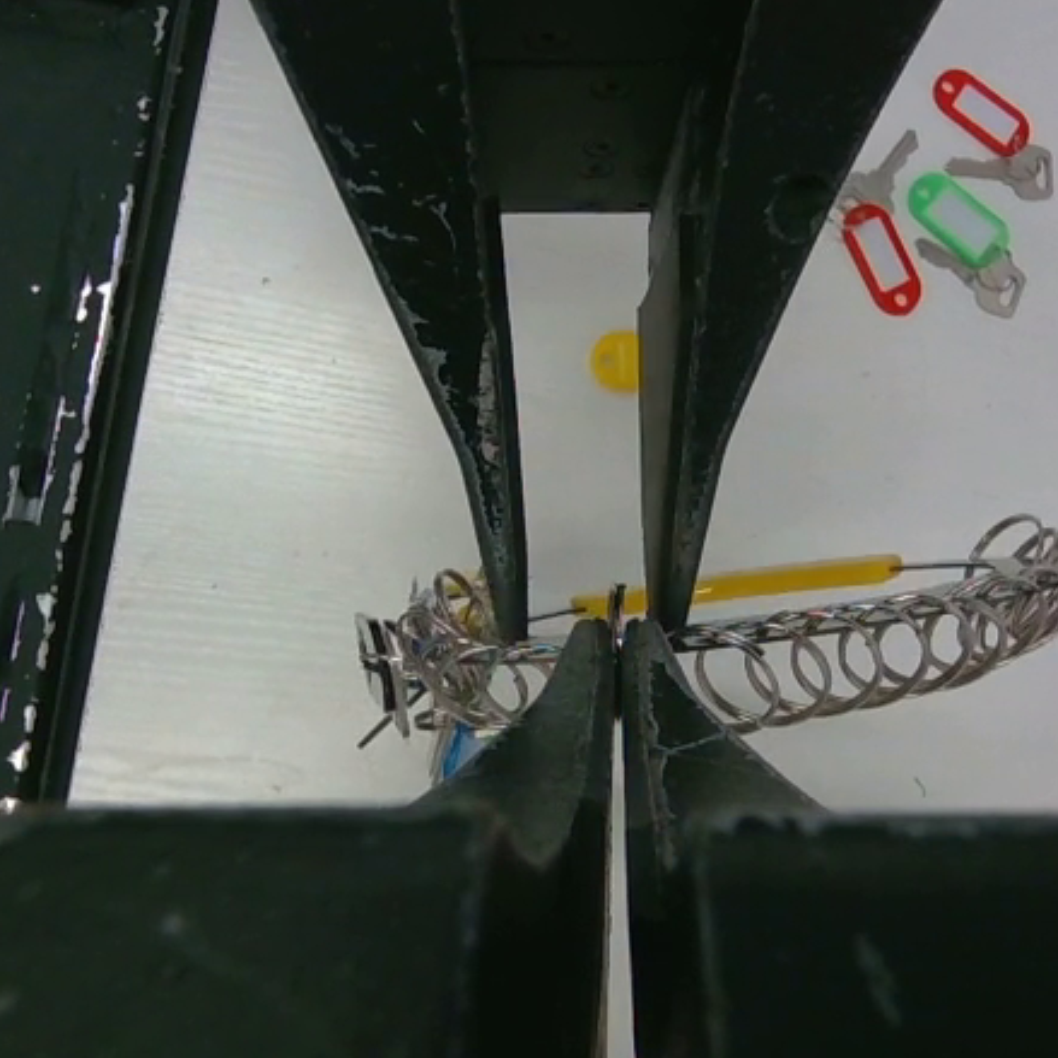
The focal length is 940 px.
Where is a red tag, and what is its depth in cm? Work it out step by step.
Pixel: (962, 95)
Edges: (938, 79), (1024, 144)
Span in the image = sqrt((1024 - 938)^2 + (144 - 79)^2) = 108 px
Physical span: about 4.8 cm
Depth = focal length * physical span / span in the image = 940 * 4.8 / 108 = 41.8 cm
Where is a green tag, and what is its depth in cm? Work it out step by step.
Pixel: (941, 203)
Edges: (914, 181), (998, 254)
Span in the image = sqrt((998 - 914)^2 + (254 - 181)^2) = 111 px
Physical span: about 4.7 cm
Depth = focal length * physical span / span in the image = 940 * 4.7 / 111 = 39.8 cm
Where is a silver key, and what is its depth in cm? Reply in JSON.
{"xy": [1027, 167], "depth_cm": 41.2}
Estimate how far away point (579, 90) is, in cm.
13.0
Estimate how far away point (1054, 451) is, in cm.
40.2
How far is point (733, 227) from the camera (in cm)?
11.8
